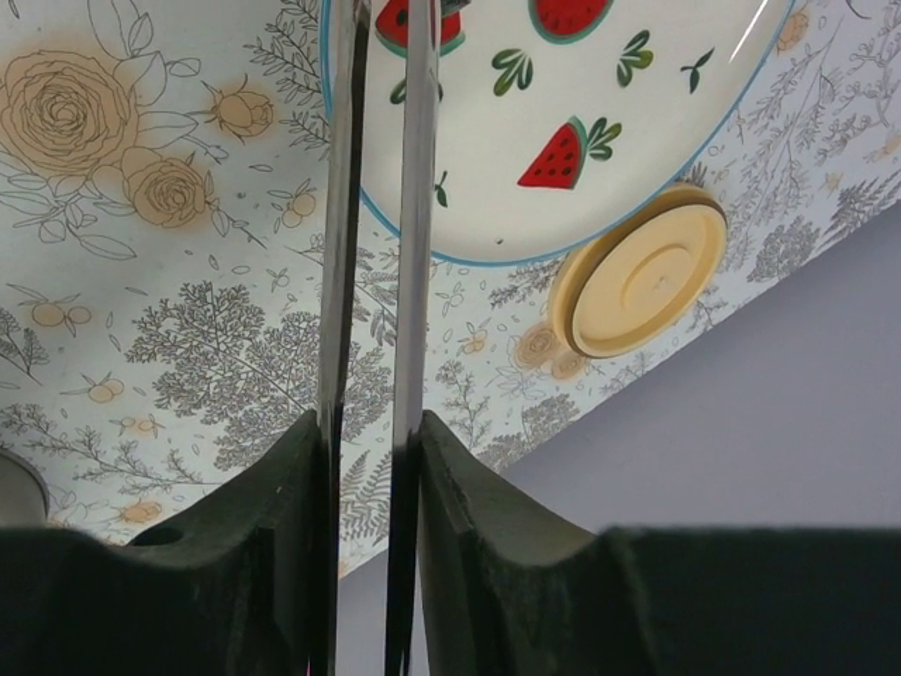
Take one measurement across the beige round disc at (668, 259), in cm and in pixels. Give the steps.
True span: about 10.5 cm
Edges: (580, 348), (718, 210)
Span in pixels = sqrt((718 - 580)^2 + (348 - 210)^2) = 195 px
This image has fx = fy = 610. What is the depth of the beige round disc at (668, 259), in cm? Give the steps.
Depth = focal length * true span / span in pixels = 610 * 10.5 / 195 = 32.8 cm
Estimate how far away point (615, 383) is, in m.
0.442
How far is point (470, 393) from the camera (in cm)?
37.8
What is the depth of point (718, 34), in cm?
25.8
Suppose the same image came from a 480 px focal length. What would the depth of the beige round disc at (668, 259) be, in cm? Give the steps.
Depth = focal length * true span / span in pixels = 480 * 10.5 / 195 = 25.8 cm
